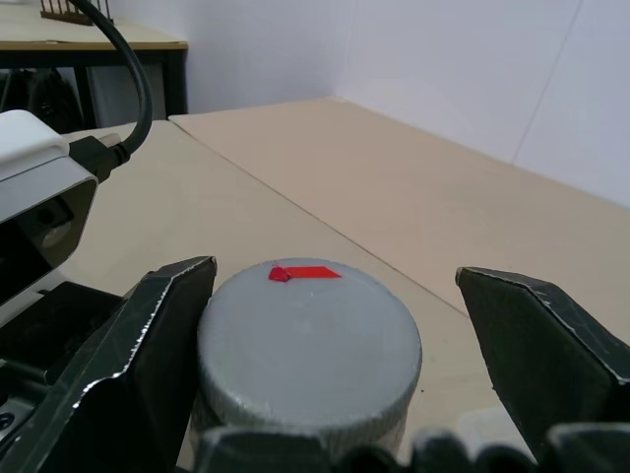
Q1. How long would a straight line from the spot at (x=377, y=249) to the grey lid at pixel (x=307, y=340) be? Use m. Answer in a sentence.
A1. The real-world distance between the spot at (x=377, y=249) and the grey lid at pixel (x=307, y=340) is approximately 0.323 m.

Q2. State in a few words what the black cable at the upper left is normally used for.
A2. Carrying power or data

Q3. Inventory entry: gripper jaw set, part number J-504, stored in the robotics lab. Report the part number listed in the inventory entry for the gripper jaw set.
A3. J-504

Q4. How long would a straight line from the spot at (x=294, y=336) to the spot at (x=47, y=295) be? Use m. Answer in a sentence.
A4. The vector from the spot at (x=294, y=336) to the spot at (x=47, y=295) has a length of 0.102 m.

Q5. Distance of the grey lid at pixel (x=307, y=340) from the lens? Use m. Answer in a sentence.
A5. Along the camera's viewing axis, the grey lid at pixel (x=307, y=340) is 0.073 m out.

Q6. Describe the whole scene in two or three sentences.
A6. A gripper with two dark jaws is positioned around a round, grey-topped object on a beige tabletop. A white and silver device with a cable plugged into it is at the left edge. Behind the table are a pale wall and another table with dark legs.

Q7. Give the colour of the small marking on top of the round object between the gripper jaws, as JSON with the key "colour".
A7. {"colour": "red"}

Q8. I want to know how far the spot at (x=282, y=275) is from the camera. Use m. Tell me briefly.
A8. The depth of the spot at (x=282, y=275) is 0.088 m.

